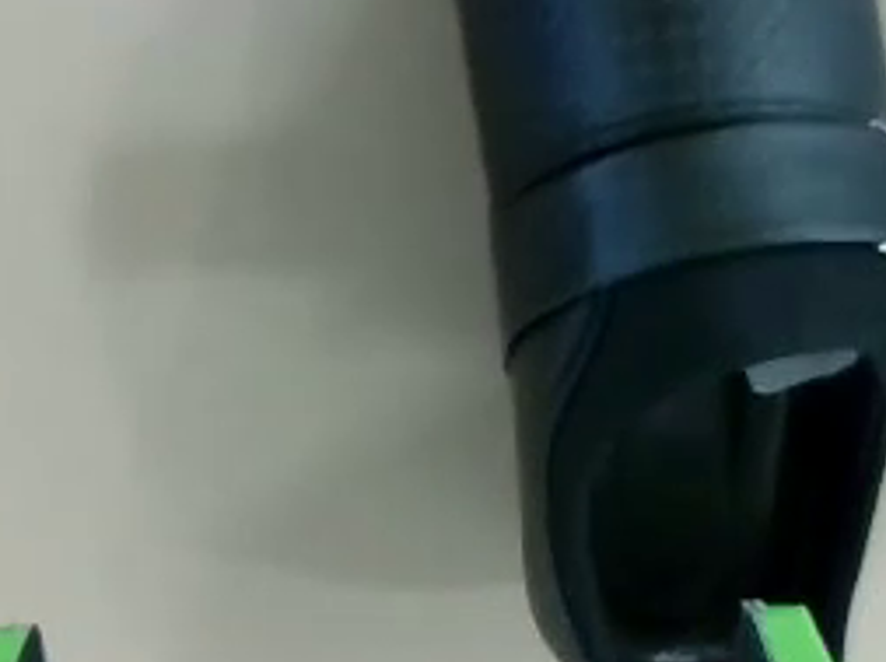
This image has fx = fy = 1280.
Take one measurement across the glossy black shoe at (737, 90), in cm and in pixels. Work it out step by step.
Physical span ≈ 7.4 cm
Endpoints: (481, 127), (883, 70)
Span in pixels = √((883 − 481)² + (127 − 70)²) = 406 px
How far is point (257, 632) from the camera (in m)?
0.329
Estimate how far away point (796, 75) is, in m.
0.204
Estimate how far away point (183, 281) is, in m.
0.288
